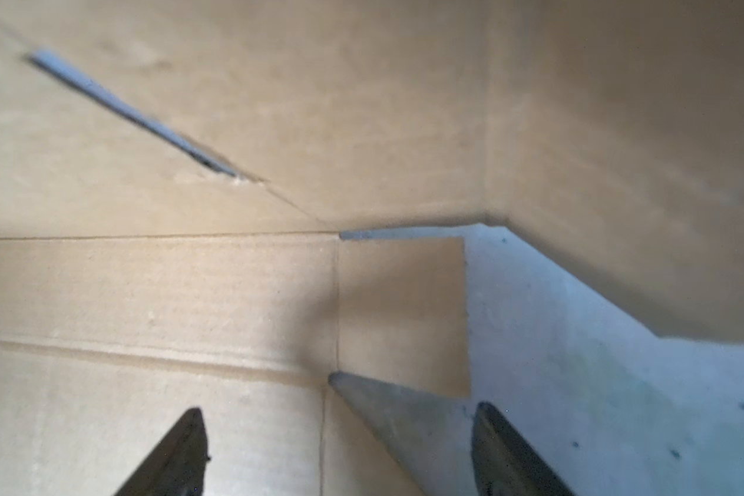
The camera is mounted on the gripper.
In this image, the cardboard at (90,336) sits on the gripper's left.
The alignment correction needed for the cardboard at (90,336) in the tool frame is 3.6 inches to the left and 0.9 inches down.
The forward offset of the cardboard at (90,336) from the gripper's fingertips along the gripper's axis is 2.0 inches.
